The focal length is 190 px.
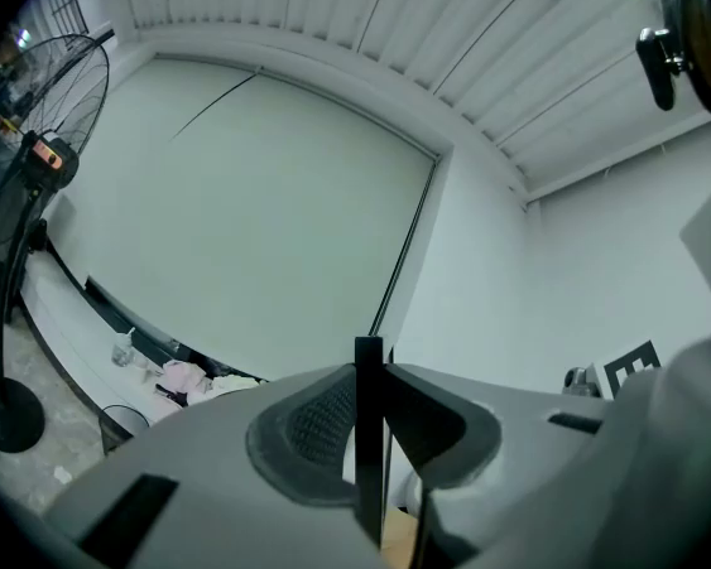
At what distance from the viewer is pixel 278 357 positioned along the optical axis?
935mm

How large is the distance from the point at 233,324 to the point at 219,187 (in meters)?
0.752

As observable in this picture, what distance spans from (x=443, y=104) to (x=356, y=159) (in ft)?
3.116

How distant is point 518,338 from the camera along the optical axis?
1.148 metres

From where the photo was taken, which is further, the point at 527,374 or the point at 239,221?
the point at 527,374

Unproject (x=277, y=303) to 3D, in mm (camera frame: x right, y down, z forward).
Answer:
(-400, 99, 942)

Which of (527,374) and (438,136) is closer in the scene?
(527,374)

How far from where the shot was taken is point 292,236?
38.60 inches

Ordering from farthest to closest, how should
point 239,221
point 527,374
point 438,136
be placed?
1. point 438,136
2. point 527,374
3. point 239,221

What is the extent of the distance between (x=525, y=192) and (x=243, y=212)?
228.3 cm

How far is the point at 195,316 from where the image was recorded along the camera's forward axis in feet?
2.635

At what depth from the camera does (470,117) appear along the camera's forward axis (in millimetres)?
1115

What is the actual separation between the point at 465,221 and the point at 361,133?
0.980 meters

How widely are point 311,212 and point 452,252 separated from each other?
0.842 m

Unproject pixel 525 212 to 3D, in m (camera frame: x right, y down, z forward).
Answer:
(1.647, -0.682, 1.376)

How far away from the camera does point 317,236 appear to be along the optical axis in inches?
40.33

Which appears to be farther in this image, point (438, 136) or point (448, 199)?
point (438, 136)

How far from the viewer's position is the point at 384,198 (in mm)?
1174

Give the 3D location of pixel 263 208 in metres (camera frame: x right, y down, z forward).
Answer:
(-0.504, -0.406, 0.937)

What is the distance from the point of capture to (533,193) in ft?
4.107

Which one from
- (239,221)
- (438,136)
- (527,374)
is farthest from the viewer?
(438,136)

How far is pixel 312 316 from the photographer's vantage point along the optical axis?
39.30 inches

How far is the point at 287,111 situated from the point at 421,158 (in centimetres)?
107.8
